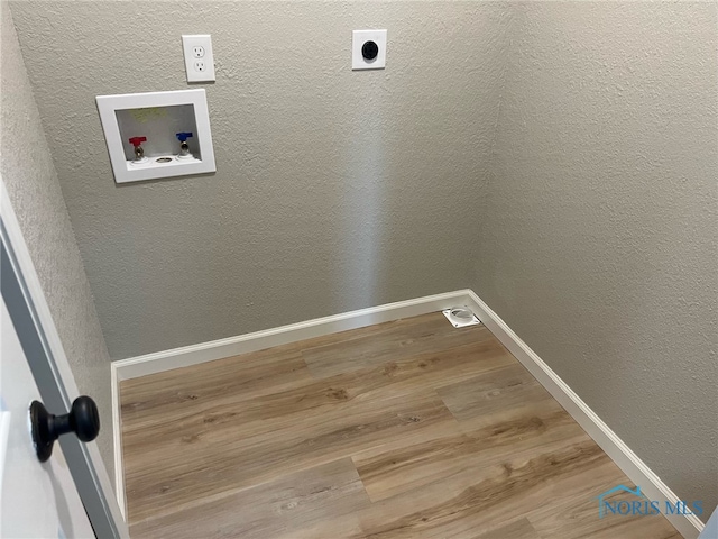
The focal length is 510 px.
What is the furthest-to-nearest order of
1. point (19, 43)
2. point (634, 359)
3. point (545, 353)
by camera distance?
point (545, 353), point (634, 359), point (19, 43)

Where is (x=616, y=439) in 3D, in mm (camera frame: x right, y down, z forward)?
(787, 520, 1567)

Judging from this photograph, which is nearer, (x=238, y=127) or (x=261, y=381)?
(x=238, y=127)

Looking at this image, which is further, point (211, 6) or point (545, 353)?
point (545, 353)

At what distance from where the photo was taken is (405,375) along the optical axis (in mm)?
1880

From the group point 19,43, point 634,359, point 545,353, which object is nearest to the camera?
point 19,43

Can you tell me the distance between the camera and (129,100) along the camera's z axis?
1.34 meters

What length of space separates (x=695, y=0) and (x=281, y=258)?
4.34 ft

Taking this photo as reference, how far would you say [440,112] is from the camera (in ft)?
5.64

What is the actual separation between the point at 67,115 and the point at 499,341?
65.3 inches

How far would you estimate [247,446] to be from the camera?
1.59 m

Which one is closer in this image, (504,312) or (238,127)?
(238,127)

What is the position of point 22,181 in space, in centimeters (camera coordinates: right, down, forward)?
(-64, -17, 98)

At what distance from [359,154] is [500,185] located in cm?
56

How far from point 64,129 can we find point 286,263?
77 centimetres

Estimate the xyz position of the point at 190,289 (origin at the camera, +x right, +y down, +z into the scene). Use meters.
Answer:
(-0.56, 0.07, 1.71)

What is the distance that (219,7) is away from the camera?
1312 mm

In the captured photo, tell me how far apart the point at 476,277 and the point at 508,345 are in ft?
1.03

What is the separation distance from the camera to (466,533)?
4.54 ft

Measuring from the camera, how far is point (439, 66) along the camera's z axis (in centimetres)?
163

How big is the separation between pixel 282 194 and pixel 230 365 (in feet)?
2.21

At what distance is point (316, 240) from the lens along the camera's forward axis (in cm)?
180

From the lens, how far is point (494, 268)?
2021 millimetres
